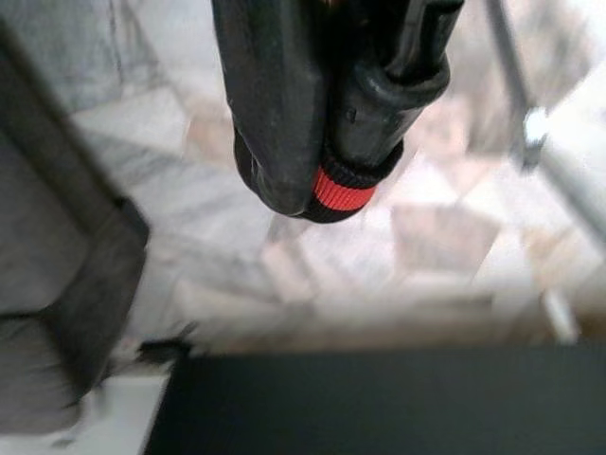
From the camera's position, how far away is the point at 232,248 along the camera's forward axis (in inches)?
40.50

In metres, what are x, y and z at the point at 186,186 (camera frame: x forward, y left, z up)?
(0.903, 0.280, 0.106)

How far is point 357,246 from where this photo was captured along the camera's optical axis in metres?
0.979

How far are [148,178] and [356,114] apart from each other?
925 millimetres

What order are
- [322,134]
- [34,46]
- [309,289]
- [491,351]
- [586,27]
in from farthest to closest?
[309,289] → [491,351] → [34,46] → [586,27] → [322,134]

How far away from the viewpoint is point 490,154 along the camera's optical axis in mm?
775

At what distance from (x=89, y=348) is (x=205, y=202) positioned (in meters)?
0.403

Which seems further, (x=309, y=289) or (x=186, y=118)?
(x=309, y=289)

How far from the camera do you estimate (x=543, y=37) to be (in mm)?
622

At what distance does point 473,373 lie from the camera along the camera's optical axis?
0.851 meters

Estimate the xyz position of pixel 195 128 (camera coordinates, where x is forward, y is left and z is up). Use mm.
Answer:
(808, 231, 218)

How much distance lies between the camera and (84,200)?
784 millimetres

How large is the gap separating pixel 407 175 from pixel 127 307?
69.3 centimetres

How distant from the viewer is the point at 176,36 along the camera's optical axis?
2.247 feet

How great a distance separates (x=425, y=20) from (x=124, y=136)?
899 millimetres

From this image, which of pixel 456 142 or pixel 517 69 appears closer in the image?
pixel 517 69

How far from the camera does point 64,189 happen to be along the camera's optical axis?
0.750m

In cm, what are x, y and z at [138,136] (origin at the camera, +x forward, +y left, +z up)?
(83.5, 36.5, 20.7)

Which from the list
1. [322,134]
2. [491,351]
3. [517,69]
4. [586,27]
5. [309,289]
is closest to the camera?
[322,134]

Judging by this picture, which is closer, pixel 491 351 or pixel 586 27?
pixel 586 27

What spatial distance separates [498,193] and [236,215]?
61.1 centimetres

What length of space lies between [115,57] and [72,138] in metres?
0.220

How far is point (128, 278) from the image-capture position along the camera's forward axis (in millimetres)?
862
